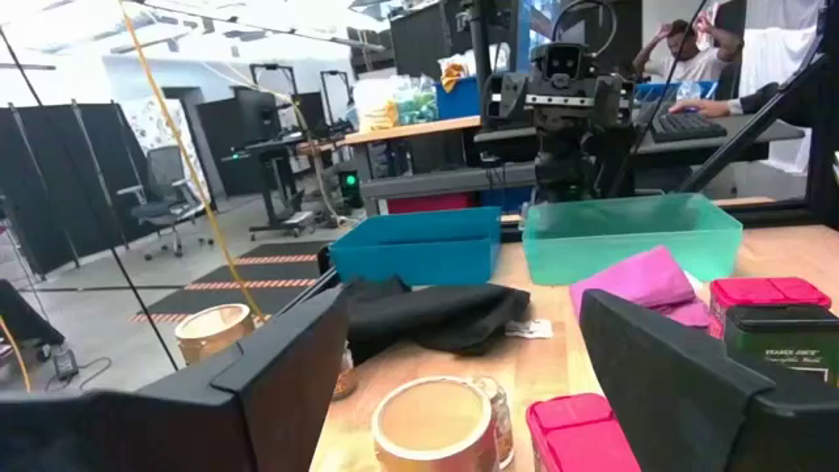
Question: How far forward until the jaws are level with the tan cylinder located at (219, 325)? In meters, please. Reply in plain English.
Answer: Along the gripper's pointing direction, the tan cylinder located at (219, 325) lies ahead of the fingertips by 0.202 m.

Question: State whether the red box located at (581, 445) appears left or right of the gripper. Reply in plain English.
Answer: Relative to the gripper, the red box located at (581, 445) is on the right.

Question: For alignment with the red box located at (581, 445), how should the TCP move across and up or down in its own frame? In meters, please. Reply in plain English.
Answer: The sideways and vertical offset from the gripper's axis to the red box located at (581, 445) is 0.068 m right and 0.112 m down.

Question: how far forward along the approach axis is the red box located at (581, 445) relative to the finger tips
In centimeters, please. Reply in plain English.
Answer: The remaining forward travel before the fingers are even with the red box located at (581, 445) is 6.6 cm.

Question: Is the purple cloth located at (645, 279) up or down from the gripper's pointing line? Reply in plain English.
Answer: For pointing at the purple cloth located at (645, 279), the required vertical shift in the gripper's frame is down.

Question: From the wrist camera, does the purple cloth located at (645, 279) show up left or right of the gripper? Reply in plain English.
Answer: For alignment with the purple cloth located at (645, 279), the direction of travel is right.

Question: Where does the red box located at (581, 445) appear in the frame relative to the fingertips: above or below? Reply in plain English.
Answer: In the frame, the red box located at (581, 445) is below the fingertips.

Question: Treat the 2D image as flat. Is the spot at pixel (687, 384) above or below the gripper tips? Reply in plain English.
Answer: The spot at pixel (687, 384) appears below the gripper tips in the 2D image.

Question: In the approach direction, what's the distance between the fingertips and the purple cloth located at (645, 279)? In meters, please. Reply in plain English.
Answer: Along where the gripper points, the separation between its tips and the purple cloth located at (645, 279) is 0.306 m.

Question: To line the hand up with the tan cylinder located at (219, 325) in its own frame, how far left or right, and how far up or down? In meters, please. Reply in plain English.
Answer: In the gripper's frame, pointing the fingers straight at the tan cylinder located at (219, 325) calls for a shift of 0.176 m left and 0.127 m down.

